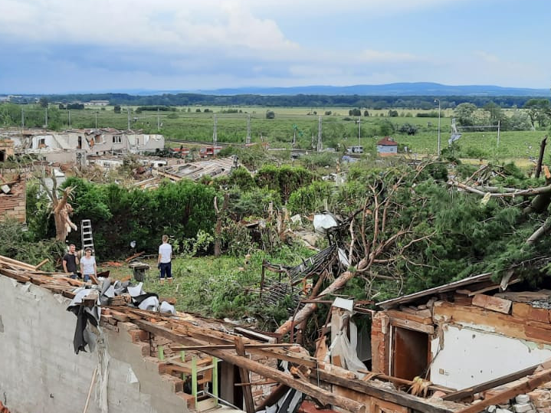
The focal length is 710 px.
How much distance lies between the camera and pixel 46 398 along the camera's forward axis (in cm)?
1048

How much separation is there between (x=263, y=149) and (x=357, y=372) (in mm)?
50064

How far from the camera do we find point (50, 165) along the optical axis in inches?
1730

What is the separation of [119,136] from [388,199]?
61468 mm

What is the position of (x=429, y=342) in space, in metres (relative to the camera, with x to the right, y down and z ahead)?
(2.54, 2.26, 11.86)

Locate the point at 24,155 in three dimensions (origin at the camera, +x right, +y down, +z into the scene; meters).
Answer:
(-19.43, -3.97, 53.64)

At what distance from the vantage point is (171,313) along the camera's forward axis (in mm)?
9430

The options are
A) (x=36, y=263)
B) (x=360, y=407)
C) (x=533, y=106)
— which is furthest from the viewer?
(x=533, y=106)

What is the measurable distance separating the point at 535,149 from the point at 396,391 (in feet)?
155

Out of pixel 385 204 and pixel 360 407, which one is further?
pixel 385 204

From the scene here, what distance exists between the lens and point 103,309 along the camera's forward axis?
9.14m

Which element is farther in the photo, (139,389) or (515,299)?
(515,299)

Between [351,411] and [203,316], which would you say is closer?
[351,411]

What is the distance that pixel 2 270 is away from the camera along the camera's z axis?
10991 mm

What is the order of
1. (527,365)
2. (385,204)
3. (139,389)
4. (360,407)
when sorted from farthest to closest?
(385,204)
(527,365)
(139,389)
(360,407)

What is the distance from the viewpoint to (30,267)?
37.1ft

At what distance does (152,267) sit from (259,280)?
7398 mm

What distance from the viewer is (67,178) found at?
80.2 feet

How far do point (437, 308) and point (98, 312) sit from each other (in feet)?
17.9

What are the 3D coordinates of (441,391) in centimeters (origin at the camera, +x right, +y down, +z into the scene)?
(218, 243, 941)

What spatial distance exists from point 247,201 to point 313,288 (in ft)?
39.9

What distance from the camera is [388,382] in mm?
10350

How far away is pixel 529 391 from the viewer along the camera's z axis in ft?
26.0
